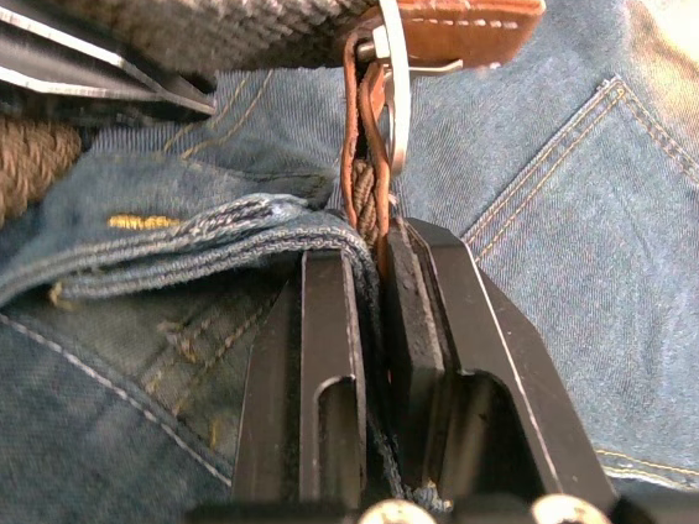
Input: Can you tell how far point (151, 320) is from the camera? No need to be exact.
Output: 10 centimetres.
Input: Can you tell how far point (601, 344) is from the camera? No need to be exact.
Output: 17 centimetres.
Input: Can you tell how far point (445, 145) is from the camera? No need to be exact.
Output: 17 centimetres.
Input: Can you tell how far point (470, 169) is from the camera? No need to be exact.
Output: 17 centimetres.
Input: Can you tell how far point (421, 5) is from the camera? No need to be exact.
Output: 9 centimetres.
